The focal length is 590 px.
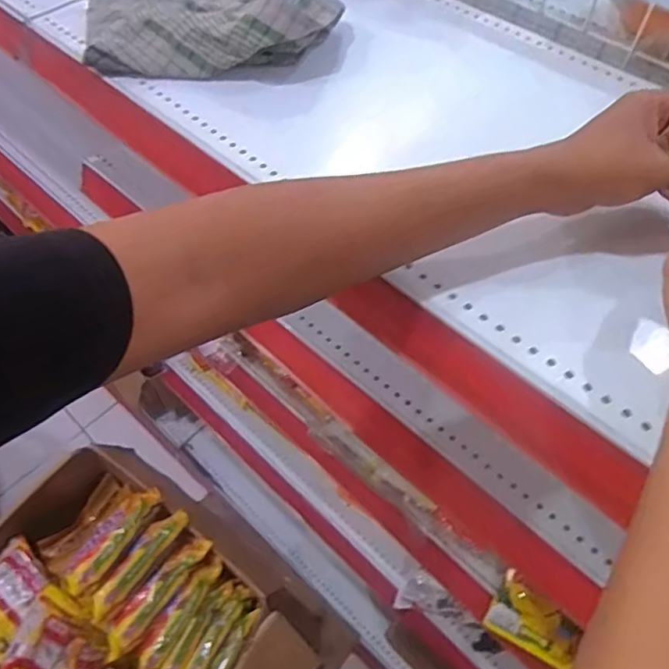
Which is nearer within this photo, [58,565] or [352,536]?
[58,565]

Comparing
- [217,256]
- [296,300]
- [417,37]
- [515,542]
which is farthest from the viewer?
[417,37]

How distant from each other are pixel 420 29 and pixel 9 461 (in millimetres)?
1397

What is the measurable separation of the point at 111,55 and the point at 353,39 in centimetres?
23.2

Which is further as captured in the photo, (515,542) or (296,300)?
(515,542)

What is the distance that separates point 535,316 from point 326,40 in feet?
1.188

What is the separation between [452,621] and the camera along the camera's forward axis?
3.016ft

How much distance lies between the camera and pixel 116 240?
0.288 metres

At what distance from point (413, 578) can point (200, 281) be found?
76.8cm

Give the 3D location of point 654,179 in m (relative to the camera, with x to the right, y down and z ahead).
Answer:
(0.205, -0.099, 0.378)

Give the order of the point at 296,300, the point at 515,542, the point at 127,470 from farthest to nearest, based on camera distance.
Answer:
the point at 127,470, the point at 515,542, the point at 296,300

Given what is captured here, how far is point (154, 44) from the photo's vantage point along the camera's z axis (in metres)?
0.529

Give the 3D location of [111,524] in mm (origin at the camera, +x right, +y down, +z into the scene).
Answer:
(-280, 236, 760)

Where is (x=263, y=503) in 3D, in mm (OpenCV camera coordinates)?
(-167, 390, 1424)

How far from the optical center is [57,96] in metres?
1.353

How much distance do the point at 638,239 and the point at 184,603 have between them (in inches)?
25.13

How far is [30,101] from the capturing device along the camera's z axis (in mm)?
1366

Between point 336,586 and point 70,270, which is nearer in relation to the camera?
point 70,270

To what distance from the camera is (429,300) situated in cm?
40.0

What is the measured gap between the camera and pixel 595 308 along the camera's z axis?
398 mm

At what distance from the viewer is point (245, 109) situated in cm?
51.1

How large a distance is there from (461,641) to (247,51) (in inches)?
33.75

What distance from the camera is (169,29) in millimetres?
525
